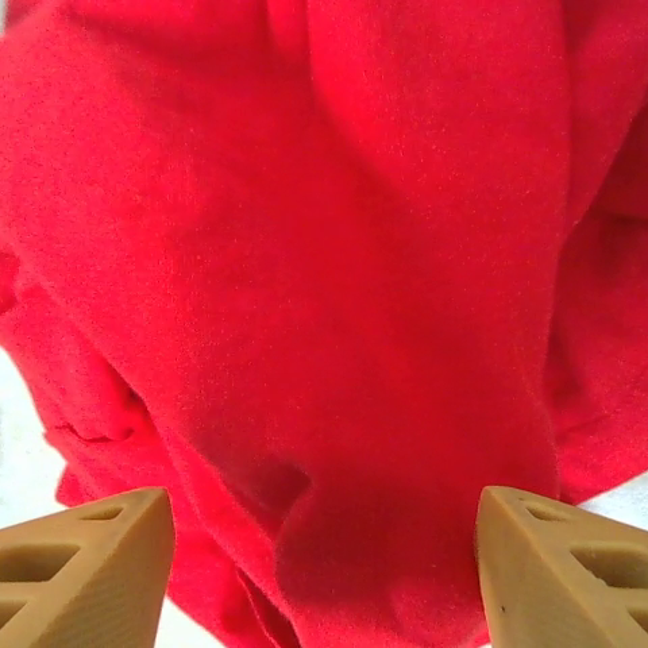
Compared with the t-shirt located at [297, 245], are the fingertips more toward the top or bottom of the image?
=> The fingertips are nearer the bottom of the image than the t-shirt located at [297, 245].
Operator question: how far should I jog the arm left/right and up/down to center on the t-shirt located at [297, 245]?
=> 0.2 in left and 1.4 in up.
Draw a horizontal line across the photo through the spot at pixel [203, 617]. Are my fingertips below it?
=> No.
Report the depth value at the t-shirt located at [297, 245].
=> 4.4 in, roughly.
